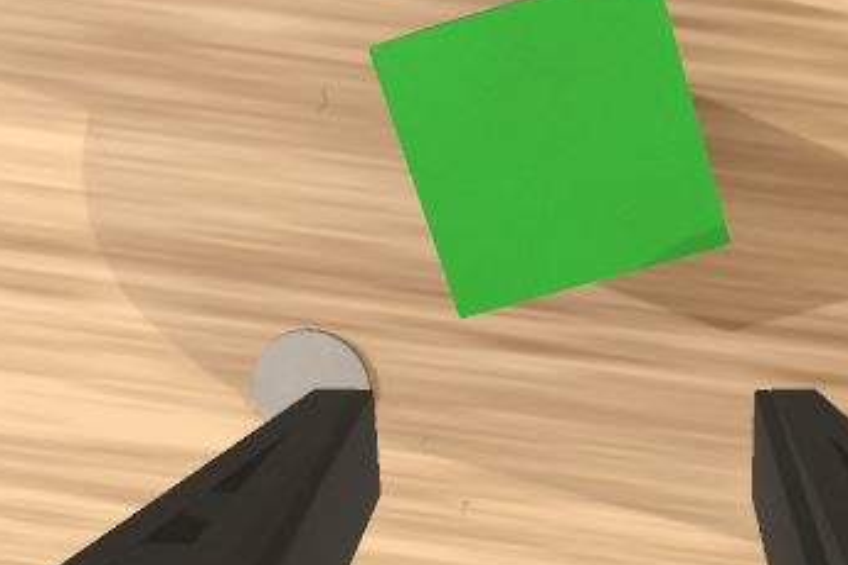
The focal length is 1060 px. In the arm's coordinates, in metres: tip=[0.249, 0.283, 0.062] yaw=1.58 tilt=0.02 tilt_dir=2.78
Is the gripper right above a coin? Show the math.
Coin: at (304, 368)
Going straight down, the gripper lands at: (581, 274)
Offset right in the image: about -0.061 m
Offset up in the image: about -0.033 m
Image right, in the arm's axes = (cos(yaw), sin(yaw)) = (cos(1.58), sin(1.58)) = (-0.009, 1.000)
Image up, in the arm's axes = (-sin(yaw), cos(yaw)) = (-1.000, -0.009)
Move = offset right * image right + offset up * image up = -0.061 * (-0.009, 1.000) + (-0.033) * (-1.000, -0.009) = (0.034, -0.061) m
New position = tip + move = (0.249, 0.283) + (0.034, -0.061) = (0.283, 0.222) m
Distance to move = sqrt(0.034^2 + (-0.061)^2) = 0.070 m
Lined up (within 0.02 m)? 0.070 >= 0.02, so no
